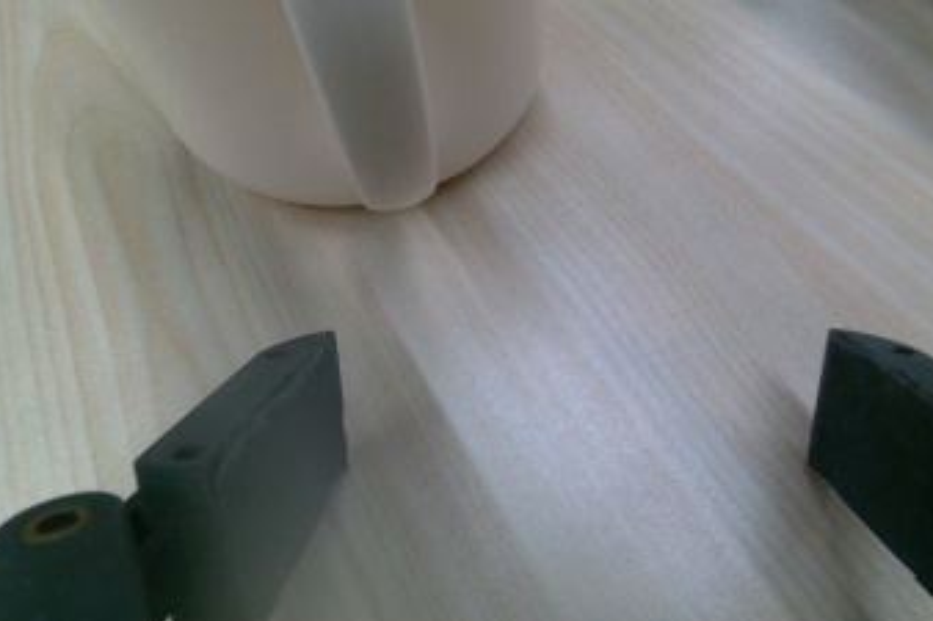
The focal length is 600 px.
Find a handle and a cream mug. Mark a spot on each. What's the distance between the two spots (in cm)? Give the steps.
Handle: at (354, 34), depth ≈ 5.9 cm
Cream mug: at (338, 100), depth ≈ 6.6 cm
Gap across the image ≈ 0.5 cm
Depth gap = 6.6 − 5.9 = 0.7 cm
Straight-line distance = √(gap across the image² + depth gap²) = √(0.5² + 0.7²) = 0.9 cm
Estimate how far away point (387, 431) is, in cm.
10.6
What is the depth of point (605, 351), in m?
0.113
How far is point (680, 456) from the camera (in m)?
0.103
